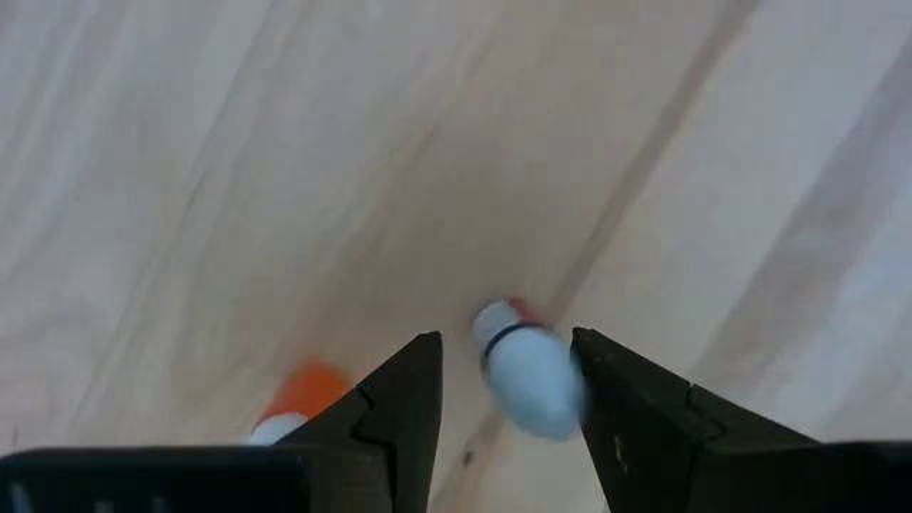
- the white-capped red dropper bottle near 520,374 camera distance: 10 centimetres
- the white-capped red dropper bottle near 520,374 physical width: 2 centimetres
